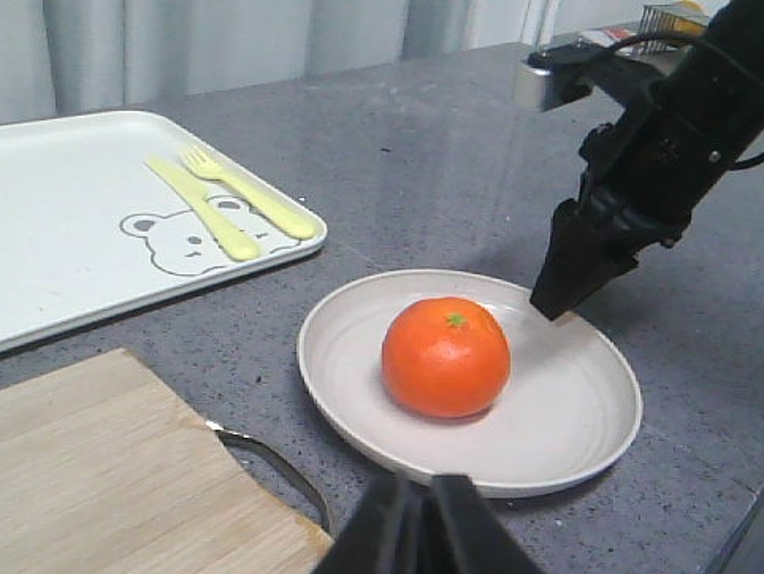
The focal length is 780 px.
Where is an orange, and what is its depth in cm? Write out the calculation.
Position in the image: (446, 360)
Endpoints: (382, 357), (509, 357)
Span in pixels = 509 - 382 = 127 px
Physical span: about 7.1 cm
Distance = focal length * physical span / span in pixels = 780 * 7.1 / 127 = 43.6 cm
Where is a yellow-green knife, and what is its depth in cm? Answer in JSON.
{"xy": [235, 241], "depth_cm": 54.8}
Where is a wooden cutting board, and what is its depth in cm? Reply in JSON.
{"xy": [80, 503], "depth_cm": 33.4}
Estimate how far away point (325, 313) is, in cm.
47.0
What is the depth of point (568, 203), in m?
0.445
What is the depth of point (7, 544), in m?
0.313
